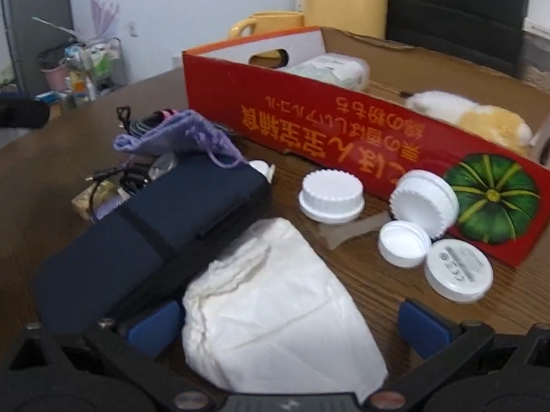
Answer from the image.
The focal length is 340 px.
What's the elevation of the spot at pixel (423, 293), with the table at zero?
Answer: 0.0 cm
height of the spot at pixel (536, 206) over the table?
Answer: 4.9 cm
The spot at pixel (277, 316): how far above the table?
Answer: 3.3 cm
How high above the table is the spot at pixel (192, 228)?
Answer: 3.7 cm
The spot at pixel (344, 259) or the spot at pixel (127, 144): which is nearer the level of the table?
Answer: The spot at pixel (344, 259)
